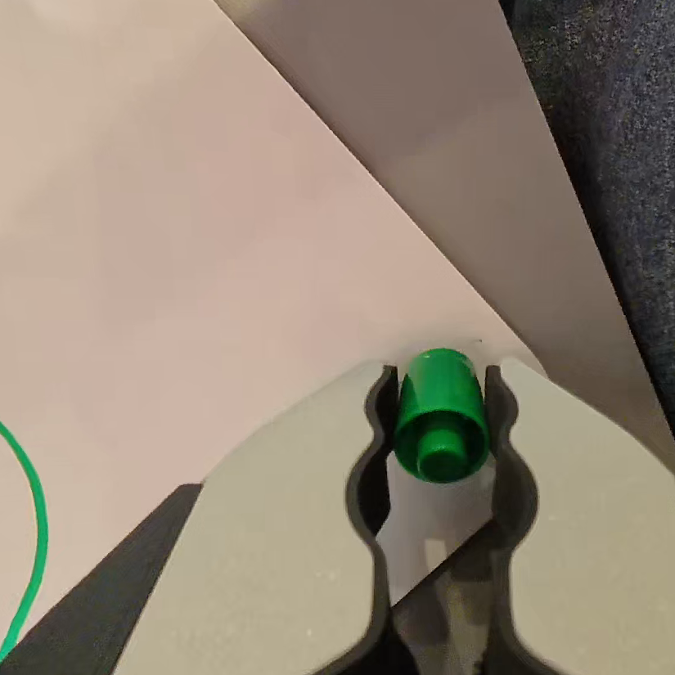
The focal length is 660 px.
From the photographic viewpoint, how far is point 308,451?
0.329 ft

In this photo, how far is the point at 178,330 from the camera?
15.7 cm

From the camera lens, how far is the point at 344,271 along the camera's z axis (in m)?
0.156

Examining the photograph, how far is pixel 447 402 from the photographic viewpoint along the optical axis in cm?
11.5

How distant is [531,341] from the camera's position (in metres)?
0.146

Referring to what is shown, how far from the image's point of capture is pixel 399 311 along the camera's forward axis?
0.497ft

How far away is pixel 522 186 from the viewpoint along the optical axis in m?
0.156

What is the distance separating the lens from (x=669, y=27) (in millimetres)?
139

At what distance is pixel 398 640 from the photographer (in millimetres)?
133
